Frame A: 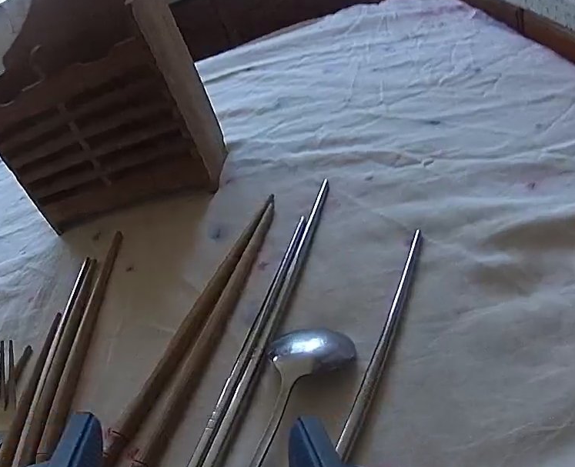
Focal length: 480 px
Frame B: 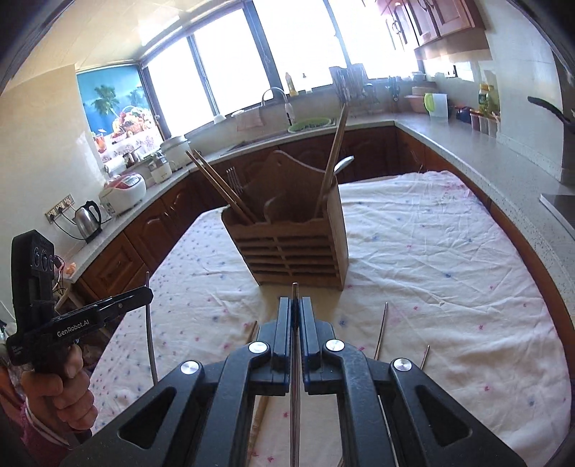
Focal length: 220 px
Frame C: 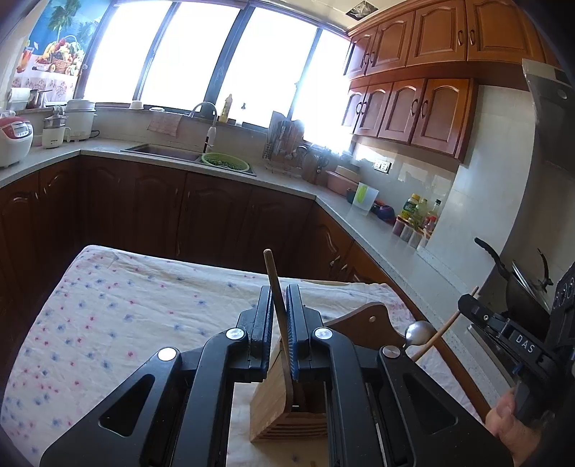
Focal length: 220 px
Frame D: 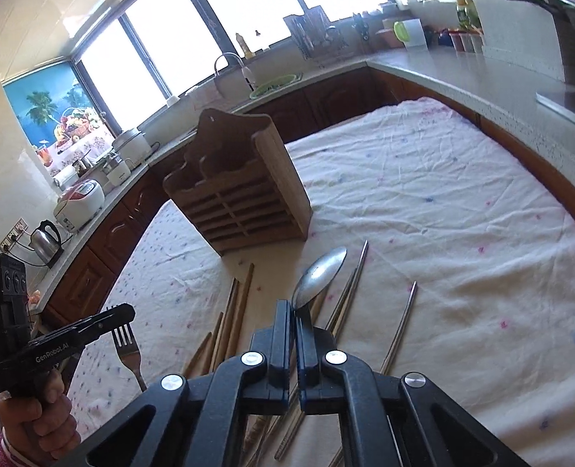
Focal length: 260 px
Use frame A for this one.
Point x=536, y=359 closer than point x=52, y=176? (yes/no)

Yes

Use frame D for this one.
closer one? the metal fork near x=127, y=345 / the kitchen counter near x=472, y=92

The metal fork

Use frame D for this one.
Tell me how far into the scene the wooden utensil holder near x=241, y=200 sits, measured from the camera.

30cm

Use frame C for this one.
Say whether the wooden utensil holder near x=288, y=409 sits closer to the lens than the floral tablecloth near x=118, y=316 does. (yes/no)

Yes

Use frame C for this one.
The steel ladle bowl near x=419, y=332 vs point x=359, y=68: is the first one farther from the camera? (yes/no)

No

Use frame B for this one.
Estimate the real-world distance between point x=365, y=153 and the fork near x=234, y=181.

111cm

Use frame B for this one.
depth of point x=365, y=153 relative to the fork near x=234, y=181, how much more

87cm

